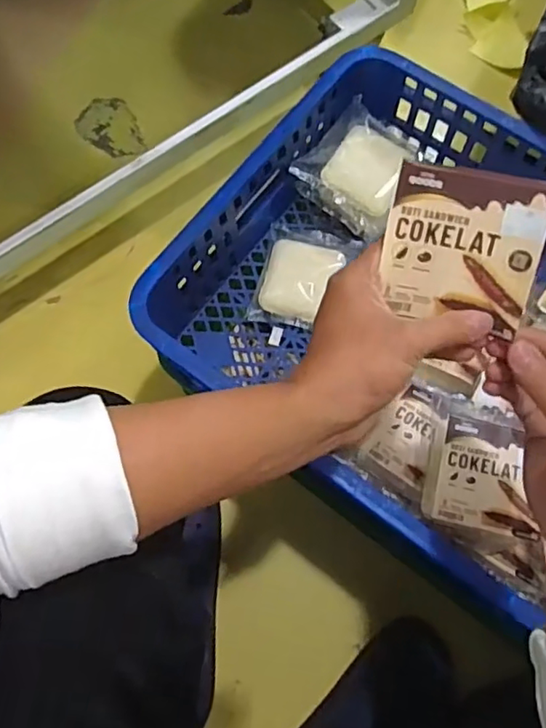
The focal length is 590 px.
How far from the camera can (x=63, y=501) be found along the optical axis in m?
0.29

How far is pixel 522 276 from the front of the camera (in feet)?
1.08

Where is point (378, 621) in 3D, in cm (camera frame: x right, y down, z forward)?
(13.1, 31.8, 74.4)

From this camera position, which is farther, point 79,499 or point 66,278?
point 66,278

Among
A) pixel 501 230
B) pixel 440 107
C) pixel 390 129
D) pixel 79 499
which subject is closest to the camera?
pixel 79 499

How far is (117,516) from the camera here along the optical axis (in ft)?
0.98

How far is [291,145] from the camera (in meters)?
0.62

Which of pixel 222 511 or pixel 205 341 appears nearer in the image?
pixel 205 341

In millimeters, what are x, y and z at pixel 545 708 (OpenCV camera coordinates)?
(146, 183, 321)

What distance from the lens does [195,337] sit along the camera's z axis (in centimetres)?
67.0

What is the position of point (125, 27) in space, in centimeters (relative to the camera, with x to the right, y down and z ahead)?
(-25.7, -58.8, 99.3)

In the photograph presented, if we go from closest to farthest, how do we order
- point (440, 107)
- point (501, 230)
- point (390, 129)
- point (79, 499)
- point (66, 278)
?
point (79, 499), point (501, 230), point (440, 107), point (390, 129), point (66, 278)

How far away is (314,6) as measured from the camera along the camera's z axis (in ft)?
3.09

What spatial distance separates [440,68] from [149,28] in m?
0.52

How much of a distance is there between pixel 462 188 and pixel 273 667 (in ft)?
1.98

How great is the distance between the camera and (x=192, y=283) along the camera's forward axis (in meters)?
0.64

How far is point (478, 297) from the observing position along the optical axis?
0.34 m

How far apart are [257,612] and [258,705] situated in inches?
3.86

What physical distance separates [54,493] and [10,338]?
602 millimetres

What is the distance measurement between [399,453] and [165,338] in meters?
0.24

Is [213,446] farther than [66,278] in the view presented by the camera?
No

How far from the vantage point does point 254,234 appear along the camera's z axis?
2.257 ft
